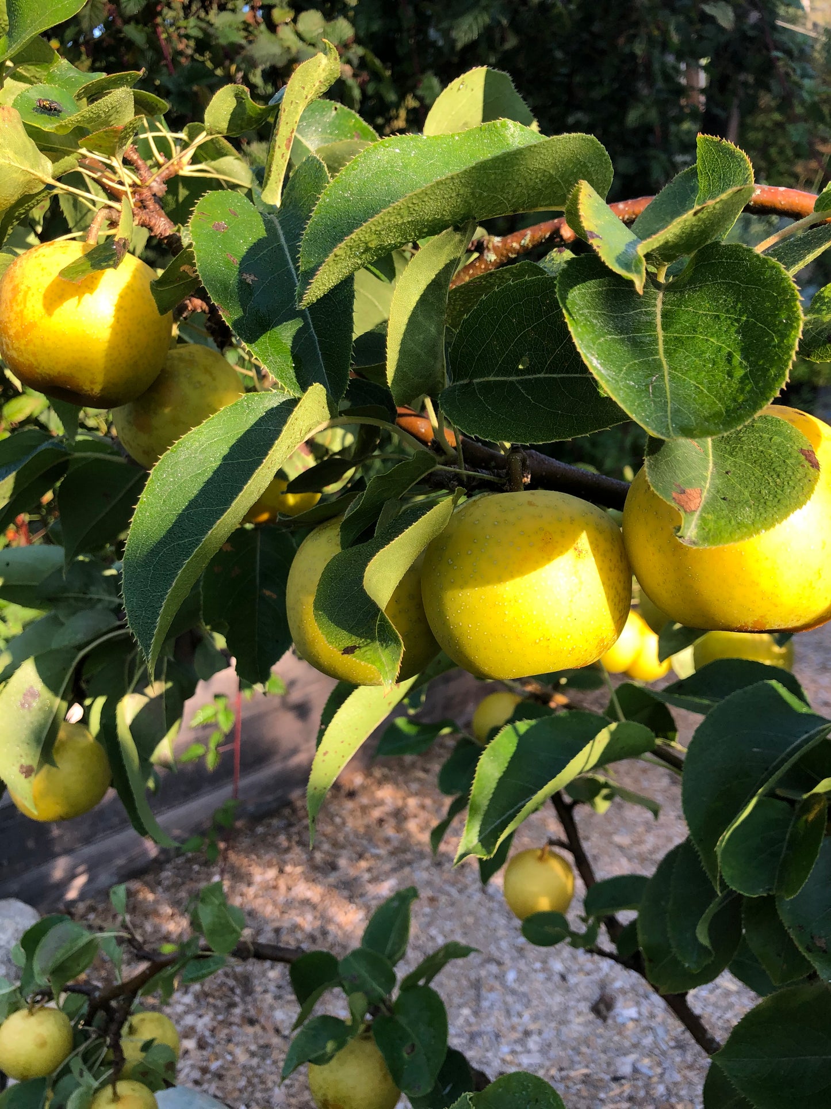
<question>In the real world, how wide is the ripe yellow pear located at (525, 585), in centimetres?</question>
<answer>About 7.1 centimetres.</answer>
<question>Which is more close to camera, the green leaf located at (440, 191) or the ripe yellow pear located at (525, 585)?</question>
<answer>The green leaf.</answer>
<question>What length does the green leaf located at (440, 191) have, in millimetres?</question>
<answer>About 89 millimetres.</answer>
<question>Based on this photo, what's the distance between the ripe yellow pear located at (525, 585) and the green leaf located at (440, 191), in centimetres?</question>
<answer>About 13.8 centimetres.</answer>
